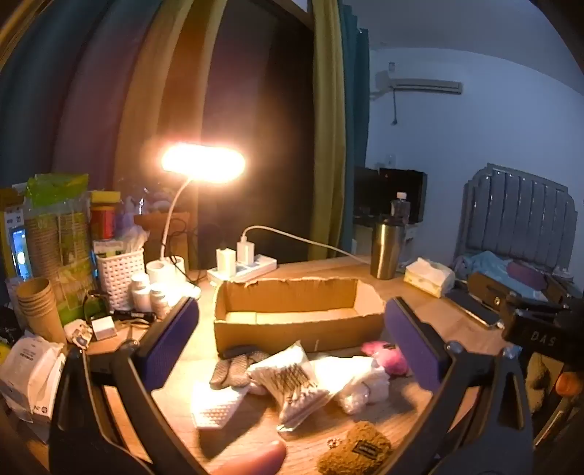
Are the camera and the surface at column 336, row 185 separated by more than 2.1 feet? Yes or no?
Yes.

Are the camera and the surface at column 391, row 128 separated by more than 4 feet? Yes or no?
Yes.

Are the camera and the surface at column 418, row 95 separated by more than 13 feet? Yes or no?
No.

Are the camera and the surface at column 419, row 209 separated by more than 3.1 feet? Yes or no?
Yes.

